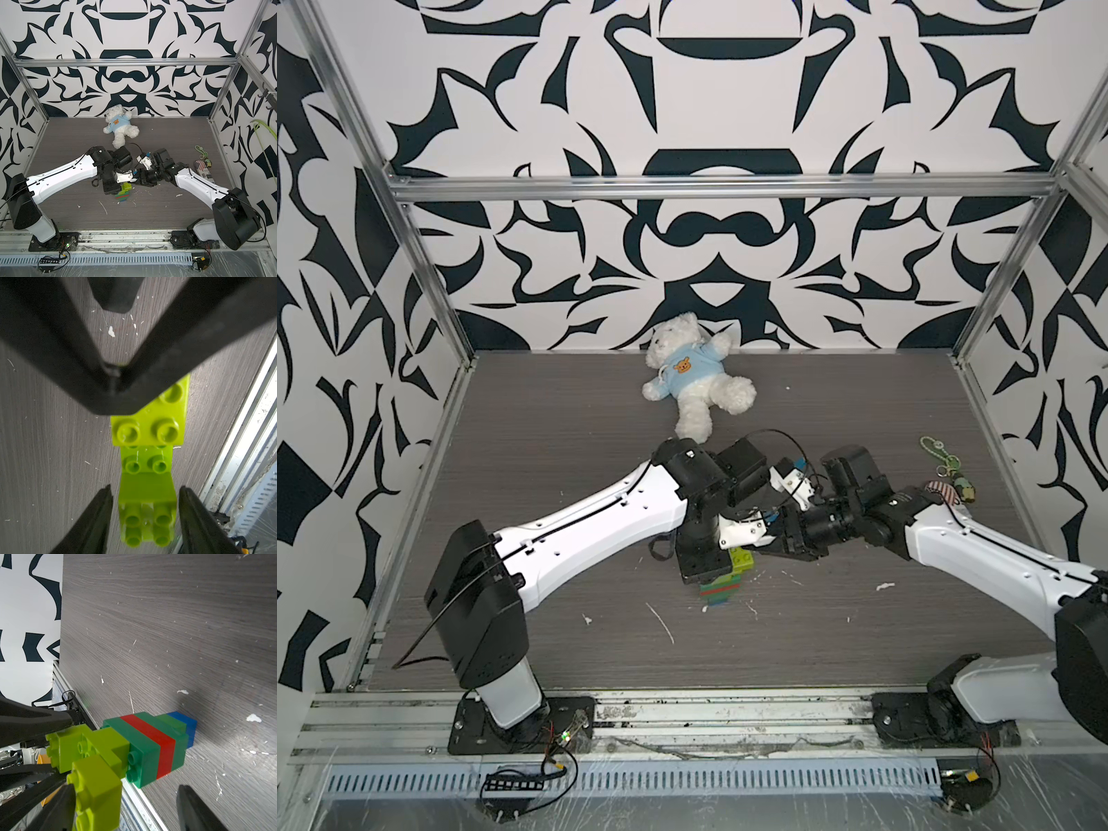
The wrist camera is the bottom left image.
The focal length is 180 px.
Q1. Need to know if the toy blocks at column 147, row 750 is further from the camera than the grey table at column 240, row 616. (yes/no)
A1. no

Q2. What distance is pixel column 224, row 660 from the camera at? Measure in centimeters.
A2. 18 cm

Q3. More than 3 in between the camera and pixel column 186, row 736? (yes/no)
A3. yes

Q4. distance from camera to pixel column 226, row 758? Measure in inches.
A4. 7 in

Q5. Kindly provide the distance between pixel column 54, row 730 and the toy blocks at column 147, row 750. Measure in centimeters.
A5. 7 cm

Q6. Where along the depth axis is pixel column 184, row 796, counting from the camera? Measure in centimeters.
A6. 8 cm

